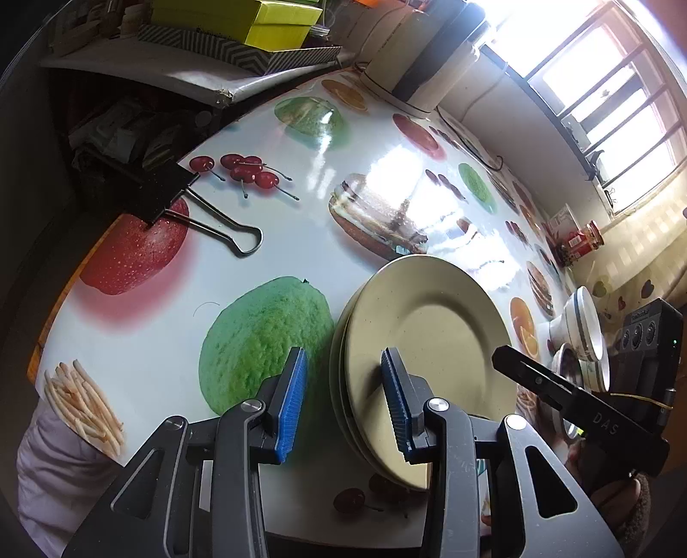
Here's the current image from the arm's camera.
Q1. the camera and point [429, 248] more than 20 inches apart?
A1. nope

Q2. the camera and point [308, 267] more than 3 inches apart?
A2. yep

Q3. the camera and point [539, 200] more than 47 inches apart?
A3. nope

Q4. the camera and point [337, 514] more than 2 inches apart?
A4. yep

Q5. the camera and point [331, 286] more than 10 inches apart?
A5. nope

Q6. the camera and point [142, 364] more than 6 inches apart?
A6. nope

